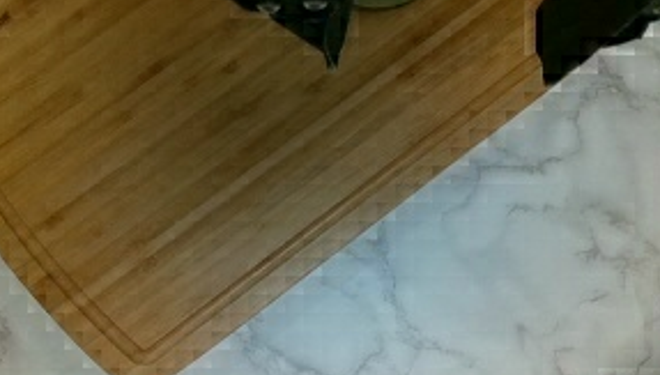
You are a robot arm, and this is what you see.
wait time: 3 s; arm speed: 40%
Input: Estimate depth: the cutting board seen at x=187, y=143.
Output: Approximately 0.455 m
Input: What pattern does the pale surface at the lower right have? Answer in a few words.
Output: grey marble-like veins
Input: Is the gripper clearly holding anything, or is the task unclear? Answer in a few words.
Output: the task is unclear
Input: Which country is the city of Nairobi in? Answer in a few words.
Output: Kenya
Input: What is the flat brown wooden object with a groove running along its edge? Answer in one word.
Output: board
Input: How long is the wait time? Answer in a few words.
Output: 3 seconds
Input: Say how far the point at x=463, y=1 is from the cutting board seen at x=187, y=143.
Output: Approximately 0.203 m
